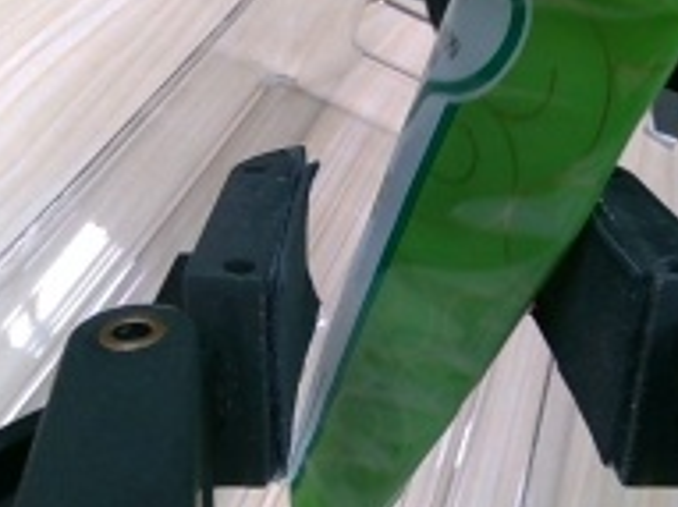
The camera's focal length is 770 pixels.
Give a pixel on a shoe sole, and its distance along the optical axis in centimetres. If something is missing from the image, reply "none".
none
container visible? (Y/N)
Y
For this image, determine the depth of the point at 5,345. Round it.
In this image, the depth of the point at 5,345 is roughly 28 cm.
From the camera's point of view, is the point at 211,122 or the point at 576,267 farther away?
As for the point at 576,267 and the point at 211,122, the farther away is the point at 211,122.
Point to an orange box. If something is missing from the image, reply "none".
none
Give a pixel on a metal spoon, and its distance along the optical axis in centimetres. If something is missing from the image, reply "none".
none
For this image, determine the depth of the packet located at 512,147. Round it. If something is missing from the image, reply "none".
The camera sees the packet located at 512,147 at a depth of 9 cm.
